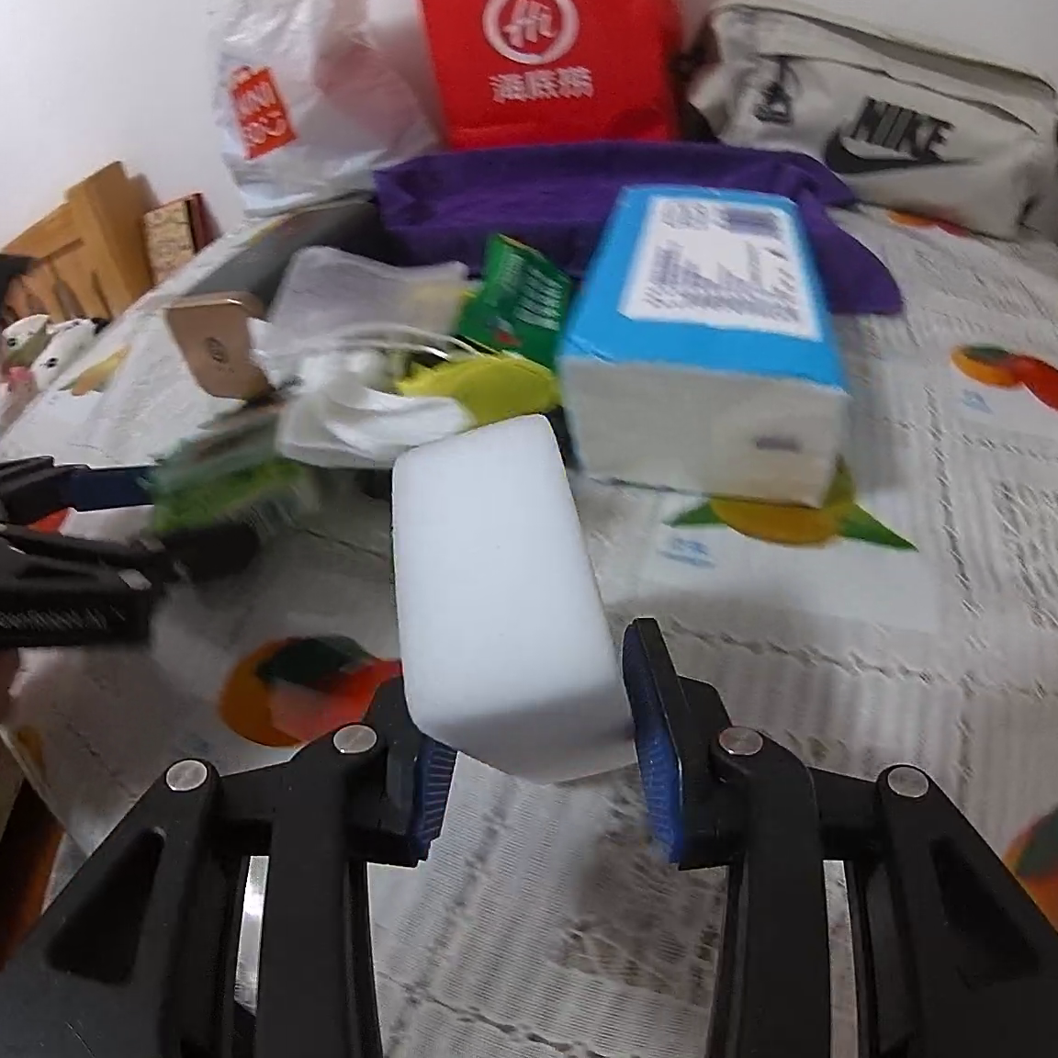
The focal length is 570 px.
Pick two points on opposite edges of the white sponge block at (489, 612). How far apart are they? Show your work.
Actual span ≈ 2.8 cm
Edges: (400, 635), (596, 586)
Span in pixels = √((596 − 400)² + (635 − 586)²) = 202 px
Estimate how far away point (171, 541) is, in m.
0.16
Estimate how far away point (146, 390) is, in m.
0.30
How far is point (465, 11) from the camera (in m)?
0.38
